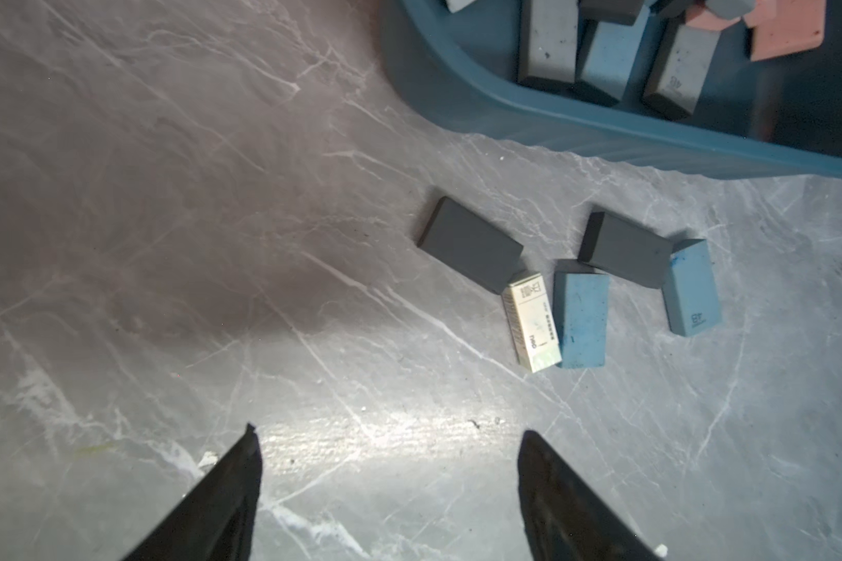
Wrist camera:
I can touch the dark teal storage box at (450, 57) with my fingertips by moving 0.015 meters to the right, 0.090 meters up and 0.043 meters forward.
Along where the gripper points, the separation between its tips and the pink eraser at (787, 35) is 0.146 meters.
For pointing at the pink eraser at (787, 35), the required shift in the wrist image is up.
